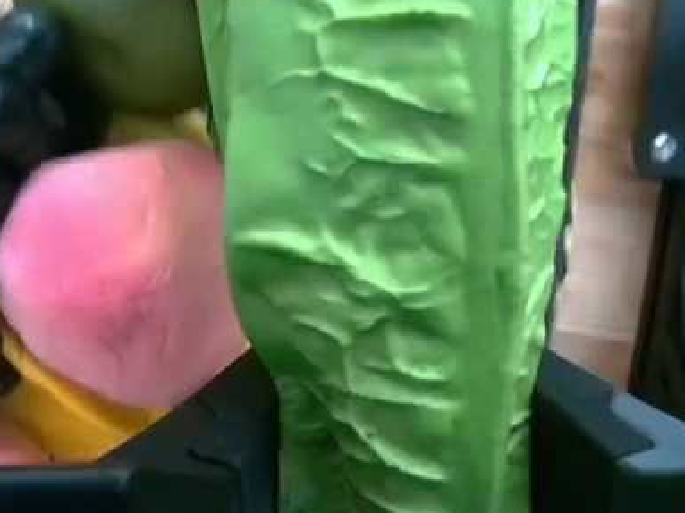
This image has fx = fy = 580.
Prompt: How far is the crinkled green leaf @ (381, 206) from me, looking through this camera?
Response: 6.3 cm

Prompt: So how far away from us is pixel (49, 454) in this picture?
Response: 18.0 cm

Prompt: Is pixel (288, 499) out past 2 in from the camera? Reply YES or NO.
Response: YES

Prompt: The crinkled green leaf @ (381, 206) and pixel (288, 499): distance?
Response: 4.1 cm

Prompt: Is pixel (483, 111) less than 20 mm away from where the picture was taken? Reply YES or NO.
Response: NO

